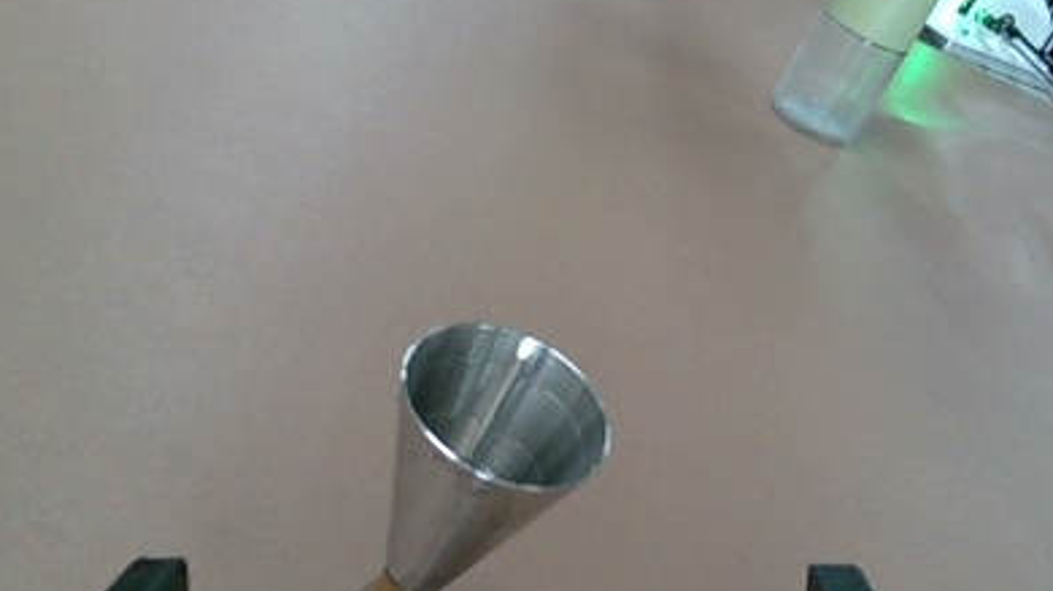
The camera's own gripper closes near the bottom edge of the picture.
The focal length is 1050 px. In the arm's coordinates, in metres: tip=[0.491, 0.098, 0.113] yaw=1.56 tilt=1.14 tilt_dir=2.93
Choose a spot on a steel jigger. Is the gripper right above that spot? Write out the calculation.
Steel jigger: at (438, 565)
Spot straight below the gripper: below the picture
Gap right in the picture: about 0.004 m
Gap up in the picture: about 0.048 m
Picture right, in the arm's axes = (cos(yaw), sin(yaw)) = (cos(1.56), sin(1.56)) = (0.011, 1.000)
Picture up, in the arm's axes = (-sin(yaw), cos(yaw)) = (-1.000, 0.011)
Move = gap right * picture right + gap up * picture up = 0.004 * (0.011, 1.000) + 0.048 * (-1.000, 0.011) = (-0.048, 0.005) m
Goal = tip + move = (0.491, 0.098) + (-0.048, 0.005) = (0.443, 0.103) m
Distance to move = sqrt((-0.048)^2 + 0.005^2) = 0.048 m
Lined up (within 0.02 m)? 0.048 >= 0.02, so no
